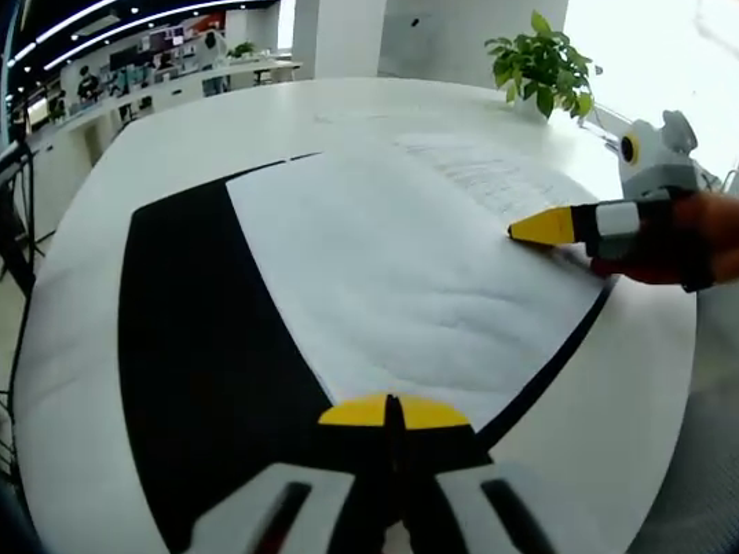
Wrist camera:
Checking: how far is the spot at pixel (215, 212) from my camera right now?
It's roughly 224 millimeters from the lens.

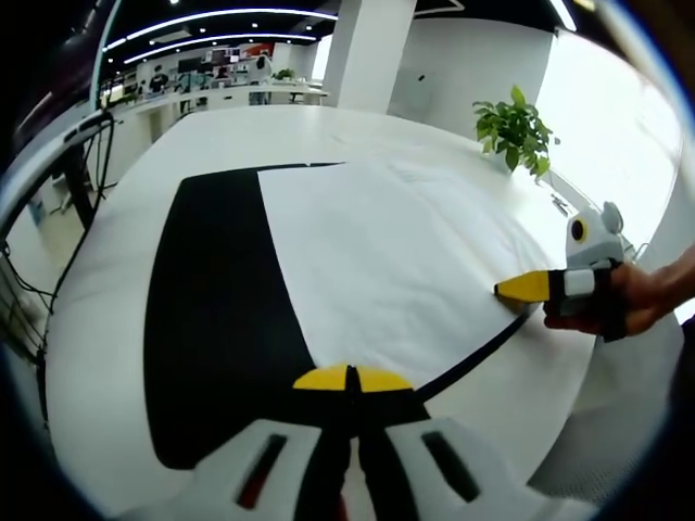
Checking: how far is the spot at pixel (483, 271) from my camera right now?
It's roughly 201 millimeters from the lens.

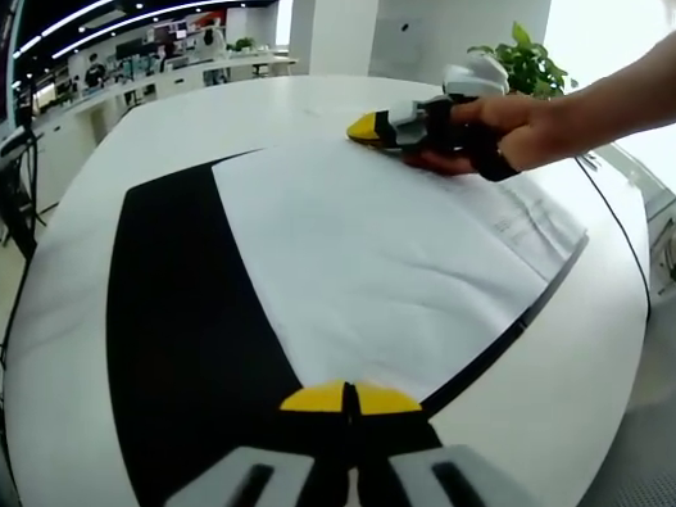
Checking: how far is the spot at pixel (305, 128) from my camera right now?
It's roughly 373 millimeters from the lens.

